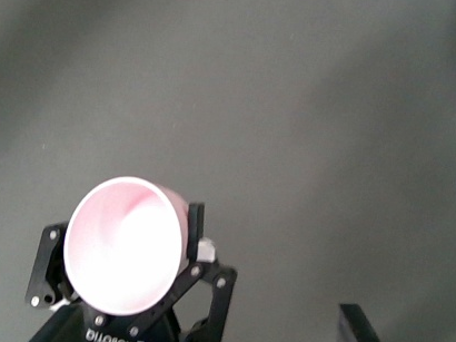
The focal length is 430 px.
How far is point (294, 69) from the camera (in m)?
0.581
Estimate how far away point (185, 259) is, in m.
0.282
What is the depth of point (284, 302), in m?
0.679
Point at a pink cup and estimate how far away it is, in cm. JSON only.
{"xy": [128, 230], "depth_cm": 29.8}
